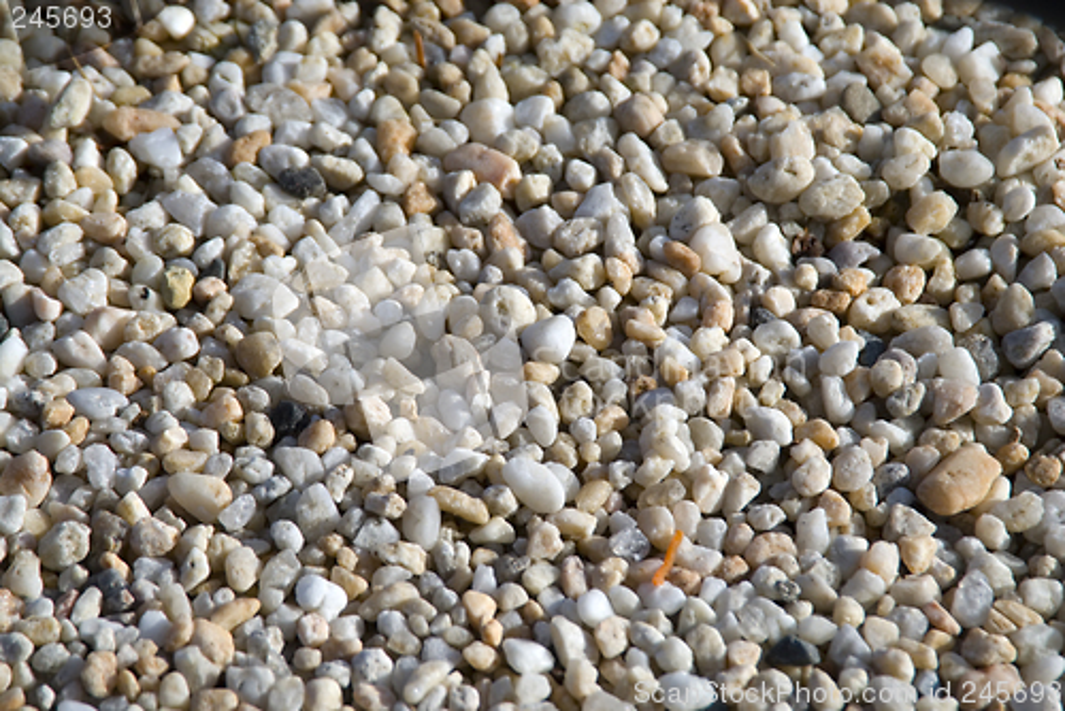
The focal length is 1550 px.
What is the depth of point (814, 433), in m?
0.284
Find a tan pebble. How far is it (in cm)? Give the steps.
Location: (137, 122)
Opposite edges: (103, 124), (177, 120)
Size in the image = sqrt((177 - 103)**2 + (124 - 120)**2) = 74 px
Actual size ~ 1.5 cm
Depth = focal length * actual size / size in the image = 1550 * 1.5 / 74 = 31.4 cm
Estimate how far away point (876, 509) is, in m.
0.278
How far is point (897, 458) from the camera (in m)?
0.286
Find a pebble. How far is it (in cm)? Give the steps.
Location: (959, 482)
Opposite edges: (925, 505), (993, 458)
Size in the image = sqrt((993 - 925)**2 + (505 - 458)**2) = 83 px
Actual size ~ 1.5 cm
Depth = focal length * actual size / size in the image = 1550 * 1.5 / 83 = 28.0 cm
